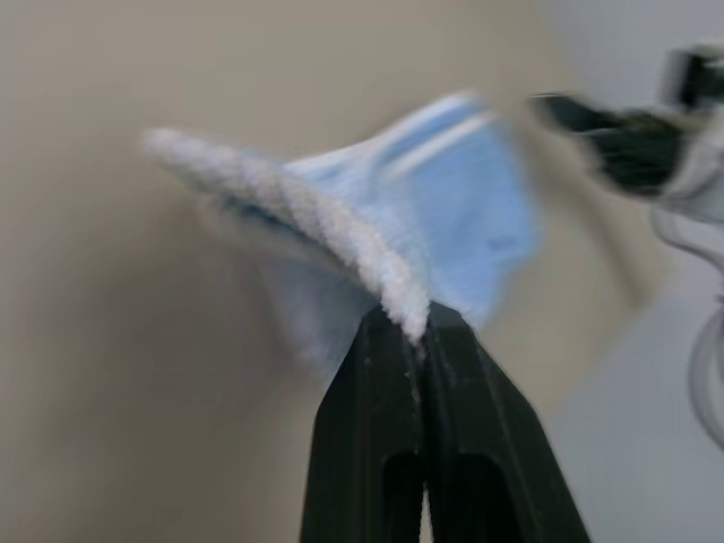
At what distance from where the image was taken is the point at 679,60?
1.032 ft

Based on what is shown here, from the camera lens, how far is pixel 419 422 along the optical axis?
6.1cm

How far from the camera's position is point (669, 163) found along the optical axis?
308 mm

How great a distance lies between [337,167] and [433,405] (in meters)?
0.189

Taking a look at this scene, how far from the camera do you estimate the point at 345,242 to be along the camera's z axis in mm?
81

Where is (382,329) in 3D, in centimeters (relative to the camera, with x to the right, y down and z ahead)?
(0.3, 0.9, 7.4)

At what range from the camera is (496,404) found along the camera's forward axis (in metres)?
0.064

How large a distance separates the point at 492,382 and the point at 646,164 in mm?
316

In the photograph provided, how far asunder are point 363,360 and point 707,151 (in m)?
0.360

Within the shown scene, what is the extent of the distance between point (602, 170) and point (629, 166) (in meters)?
0.018

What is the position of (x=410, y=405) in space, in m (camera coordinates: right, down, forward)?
(0.007, 0.018, 0.063)

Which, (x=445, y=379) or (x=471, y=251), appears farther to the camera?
(x=471, y=251)

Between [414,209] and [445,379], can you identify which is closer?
[445,379]

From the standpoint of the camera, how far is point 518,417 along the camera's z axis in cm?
6.4

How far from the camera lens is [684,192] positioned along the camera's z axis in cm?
33.2

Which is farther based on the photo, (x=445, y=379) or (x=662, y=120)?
(x=662, y=120)

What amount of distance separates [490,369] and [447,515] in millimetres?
22

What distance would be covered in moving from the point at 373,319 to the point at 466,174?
24.5 centimetres

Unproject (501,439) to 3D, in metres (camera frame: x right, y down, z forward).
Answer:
(0.019, 0.022, 0.060)

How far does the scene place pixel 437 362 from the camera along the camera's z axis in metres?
0.069

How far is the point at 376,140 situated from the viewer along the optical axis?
27.0cm
